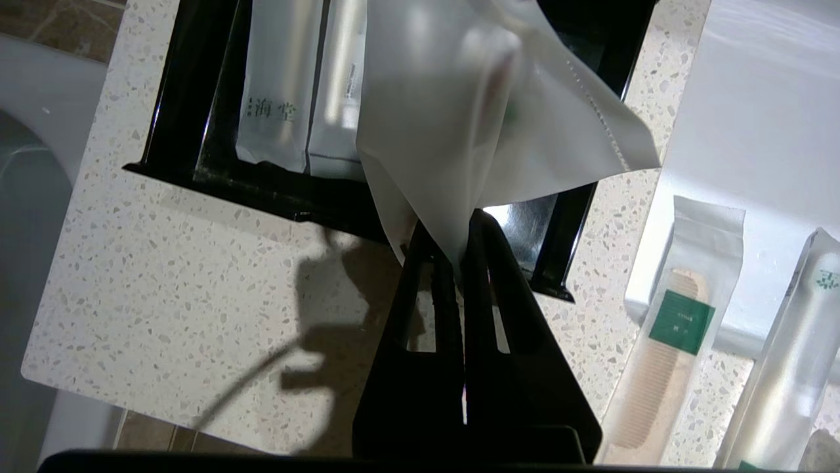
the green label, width 2.8 cm
